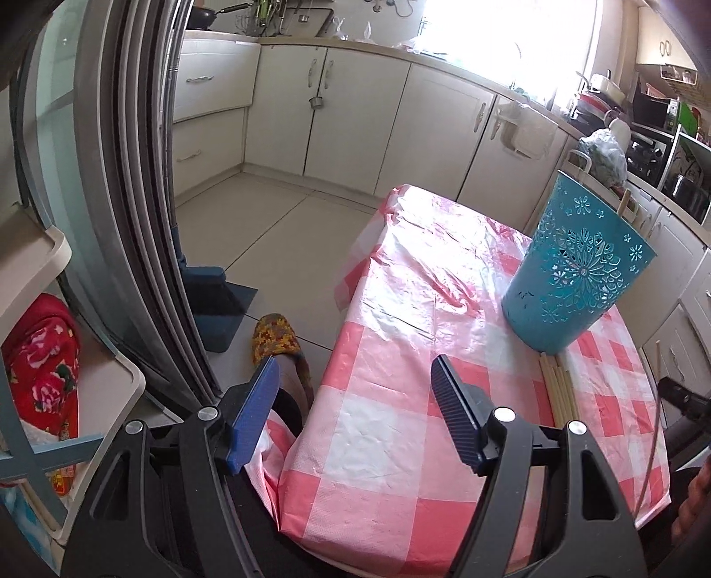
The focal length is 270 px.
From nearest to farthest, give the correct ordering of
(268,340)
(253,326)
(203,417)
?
(203,417) < (268,340) < (253,326)

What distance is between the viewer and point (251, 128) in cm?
115.0

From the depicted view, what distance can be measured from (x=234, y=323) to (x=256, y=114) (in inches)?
42.14

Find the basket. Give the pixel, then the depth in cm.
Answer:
[578, 267], 17.2 cm

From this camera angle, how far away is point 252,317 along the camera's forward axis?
2.315 ft

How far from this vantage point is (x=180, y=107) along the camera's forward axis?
0.67 meters

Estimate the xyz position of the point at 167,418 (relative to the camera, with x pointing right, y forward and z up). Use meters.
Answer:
(-0.283, 0.312, -0.196)

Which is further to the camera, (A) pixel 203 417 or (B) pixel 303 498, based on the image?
(B) pixel 303 498

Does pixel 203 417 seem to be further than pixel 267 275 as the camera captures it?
No

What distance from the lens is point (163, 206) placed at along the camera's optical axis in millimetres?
236

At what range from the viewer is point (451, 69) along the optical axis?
0.78 meters

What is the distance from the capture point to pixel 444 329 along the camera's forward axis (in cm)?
22.5

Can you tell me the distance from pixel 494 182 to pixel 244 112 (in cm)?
122.1

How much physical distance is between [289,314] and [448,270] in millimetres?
546

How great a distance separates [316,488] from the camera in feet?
0.37

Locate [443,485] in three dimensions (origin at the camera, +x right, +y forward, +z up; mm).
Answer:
(53, 124, -116)

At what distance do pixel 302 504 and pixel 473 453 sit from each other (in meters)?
0.09

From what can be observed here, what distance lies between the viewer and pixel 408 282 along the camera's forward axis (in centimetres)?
25.7
